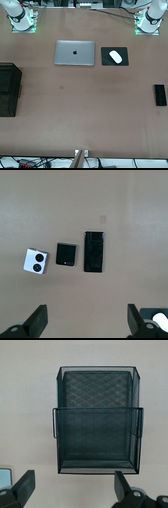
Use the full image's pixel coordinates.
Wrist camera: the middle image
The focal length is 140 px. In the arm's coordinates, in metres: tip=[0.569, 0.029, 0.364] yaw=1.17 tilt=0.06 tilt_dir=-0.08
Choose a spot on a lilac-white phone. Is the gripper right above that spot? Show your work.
Lilac-white phone: at (36, 261)
Going straight down, the gripper lands at: (92, 257)
Error right in the image ≈ -0.215 m
Error up in the image ≈ -0.005 m
Image right, in the arm's axes = (cos(yaw), sin(yaw)) = (cos(1.17), sin(1.17)) = (0.390, 0.921)
Image up, in the arm's axes = (-sin(yaw), cos(yaw)) = (-0.921, 0.390)
Move = error right * image right + error up * image up = -0.215 * (0.390, 0.921) + (-0.005) * (-0.921, 0.390) = (-0.079, -0.200) m
New position = tip + move = (0.569, 0.029) + (-0.079, -0.200) = (0.490, -0.171) m
Distance to move = sqrt((-0.079)^2 + (-0.200)^2) = 0.215 m
Lined up (within 0.02 m)? 0.215 >= 0.02, so no
